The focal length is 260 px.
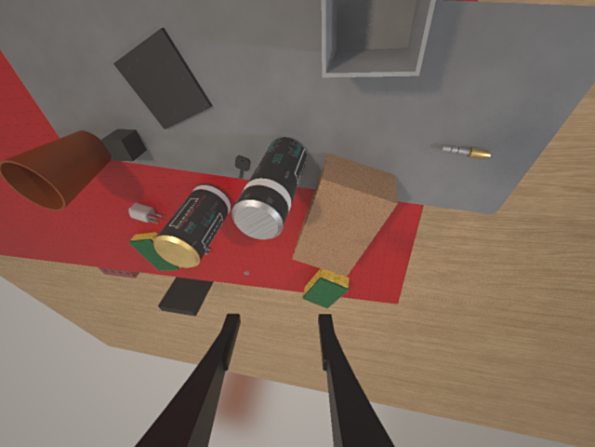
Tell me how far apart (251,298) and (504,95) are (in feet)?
7.688

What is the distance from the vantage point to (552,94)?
245 millimetres

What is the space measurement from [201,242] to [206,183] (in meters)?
0.105

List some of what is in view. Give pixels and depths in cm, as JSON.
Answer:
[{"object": "key", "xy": [242, 165], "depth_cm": 37.6}, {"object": "block", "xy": [125, 144], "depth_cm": 36.0}, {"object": "tile", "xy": [163, 80], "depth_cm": 31.1}, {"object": "can", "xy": [271, 190], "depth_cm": 25.6}, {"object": "plug", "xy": [468, 152], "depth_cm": 29.0}, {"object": "sponge", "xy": [325, 288], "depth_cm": 50.4}]

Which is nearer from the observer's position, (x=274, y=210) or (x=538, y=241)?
(x=274, y=210)

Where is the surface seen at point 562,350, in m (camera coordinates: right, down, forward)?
(1.913, 0.915, 1.892)

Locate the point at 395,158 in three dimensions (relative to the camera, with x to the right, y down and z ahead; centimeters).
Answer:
(12.1, -7.9, 32.3)

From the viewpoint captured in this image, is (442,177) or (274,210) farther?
(442,177)

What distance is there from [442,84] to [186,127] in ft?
1.012

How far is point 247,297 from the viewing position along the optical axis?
2372 millimetres

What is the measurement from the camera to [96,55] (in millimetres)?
313

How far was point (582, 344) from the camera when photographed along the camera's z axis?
1.788m

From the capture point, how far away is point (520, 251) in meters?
1.355

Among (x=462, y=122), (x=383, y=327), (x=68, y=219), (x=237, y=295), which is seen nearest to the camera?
(x=462, y=122)

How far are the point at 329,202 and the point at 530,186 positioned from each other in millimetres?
1235

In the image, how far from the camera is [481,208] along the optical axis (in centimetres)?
34.5

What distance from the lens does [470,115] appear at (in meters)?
0.272

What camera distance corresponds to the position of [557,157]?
3.294 ft
